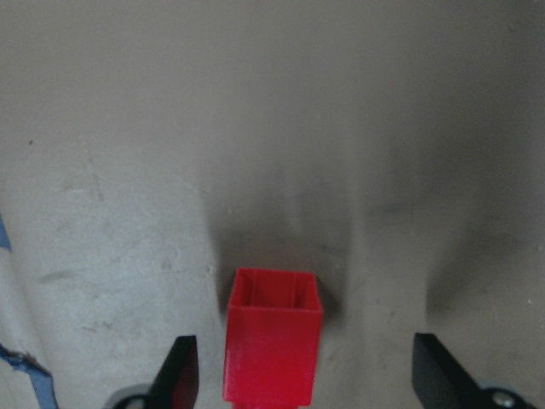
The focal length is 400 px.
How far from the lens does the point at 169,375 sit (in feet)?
0.392

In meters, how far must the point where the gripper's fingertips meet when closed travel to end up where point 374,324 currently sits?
0.031

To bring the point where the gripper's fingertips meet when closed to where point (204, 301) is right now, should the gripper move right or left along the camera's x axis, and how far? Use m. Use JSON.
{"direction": "left", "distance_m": 0.040}

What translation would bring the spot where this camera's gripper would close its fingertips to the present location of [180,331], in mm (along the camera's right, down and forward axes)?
(-51, -5, 5)

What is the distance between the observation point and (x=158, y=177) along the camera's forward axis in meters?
0.150

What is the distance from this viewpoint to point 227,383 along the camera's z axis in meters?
0.135

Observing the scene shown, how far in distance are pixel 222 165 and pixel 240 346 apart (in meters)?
0.065

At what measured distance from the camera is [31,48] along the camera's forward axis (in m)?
0.139

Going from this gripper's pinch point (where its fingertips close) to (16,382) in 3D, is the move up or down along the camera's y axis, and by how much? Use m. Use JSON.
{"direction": "down", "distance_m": 0.020}

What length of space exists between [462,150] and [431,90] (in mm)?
25

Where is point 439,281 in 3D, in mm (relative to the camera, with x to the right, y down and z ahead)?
(67, 31, 160)

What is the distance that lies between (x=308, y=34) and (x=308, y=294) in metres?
0.093

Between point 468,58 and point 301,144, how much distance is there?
0.066 meters

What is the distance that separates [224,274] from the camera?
0.522 ft

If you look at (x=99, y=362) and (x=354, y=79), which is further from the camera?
(x=99, y=362)

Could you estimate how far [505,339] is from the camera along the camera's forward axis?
167 mm

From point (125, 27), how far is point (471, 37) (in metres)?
0.121

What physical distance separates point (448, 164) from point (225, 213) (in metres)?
0.087

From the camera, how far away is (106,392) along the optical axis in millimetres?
172

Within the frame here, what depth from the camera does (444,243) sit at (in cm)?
15.6

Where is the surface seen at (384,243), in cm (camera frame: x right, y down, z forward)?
(4.3, 1.5, 15.6)

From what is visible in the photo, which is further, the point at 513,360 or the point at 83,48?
the point at 513,360

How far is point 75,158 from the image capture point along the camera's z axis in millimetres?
148

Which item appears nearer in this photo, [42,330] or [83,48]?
[83,48]

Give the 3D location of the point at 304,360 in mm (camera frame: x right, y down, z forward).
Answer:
(10, 52, 133)
